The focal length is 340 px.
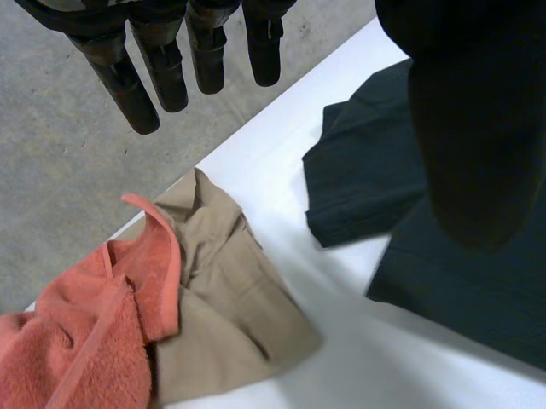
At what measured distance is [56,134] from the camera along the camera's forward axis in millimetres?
537

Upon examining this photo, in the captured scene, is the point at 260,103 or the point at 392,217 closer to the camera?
the point at 392,217

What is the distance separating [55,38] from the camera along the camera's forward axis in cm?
49.7

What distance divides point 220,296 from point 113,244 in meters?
0.237

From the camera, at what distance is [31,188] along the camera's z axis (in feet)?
1.796

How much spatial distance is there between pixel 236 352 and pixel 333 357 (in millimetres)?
73

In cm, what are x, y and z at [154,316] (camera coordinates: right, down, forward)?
(-10.5, 9.7, 29.5)

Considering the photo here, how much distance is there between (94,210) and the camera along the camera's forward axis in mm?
602

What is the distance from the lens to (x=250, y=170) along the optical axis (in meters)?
0.505

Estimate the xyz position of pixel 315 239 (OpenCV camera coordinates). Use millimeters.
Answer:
(40, 32, 327)

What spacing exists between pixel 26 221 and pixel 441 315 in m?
0.632

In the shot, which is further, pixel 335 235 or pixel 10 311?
pixel 10 311

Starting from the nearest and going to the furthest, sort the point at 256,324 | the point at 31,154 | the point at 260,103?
the point at 256,324
the point at 31,154
the point at 260,103

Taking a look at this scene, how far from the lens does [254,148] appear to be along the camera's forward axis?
0.557m

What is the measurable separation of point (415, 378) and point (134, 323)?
0.719 ft

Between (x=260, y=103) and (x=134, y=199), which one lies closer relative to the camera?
(x=134, y=199)

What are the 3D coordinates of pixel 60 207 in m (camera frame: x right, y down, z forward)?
(-0.370, 0.000, 0.576)

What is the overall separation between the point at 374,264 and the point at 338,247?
0.040 meters

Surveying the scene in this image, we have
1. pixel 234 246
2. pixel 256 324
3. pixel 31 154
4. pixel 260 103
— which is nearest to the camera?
pixel 256 324

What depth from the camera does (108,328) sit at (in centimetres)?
26.5

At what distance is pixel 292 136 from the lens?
1.699 ft

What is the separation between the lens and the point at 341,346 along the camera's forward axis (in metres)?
0.237

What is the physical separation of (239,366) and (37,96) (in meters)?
0.517
